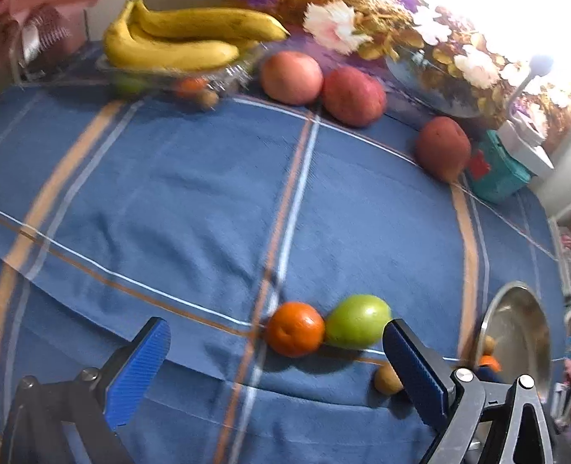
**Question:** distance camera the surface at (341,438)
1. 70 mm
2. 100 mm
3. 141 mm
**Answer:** 3

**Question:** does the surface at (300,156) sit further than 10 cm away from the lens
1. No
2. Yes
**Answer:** 2

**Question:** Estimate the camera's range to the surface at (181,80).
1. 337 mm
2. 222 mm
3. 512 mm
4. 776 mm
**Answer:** 2

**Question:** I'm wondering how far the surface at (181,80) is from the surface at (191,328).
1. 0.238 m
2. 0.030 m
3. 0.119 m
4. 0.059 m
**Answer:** 1

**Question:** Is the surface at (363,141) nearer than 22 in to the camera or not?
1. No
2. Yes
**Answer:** 2

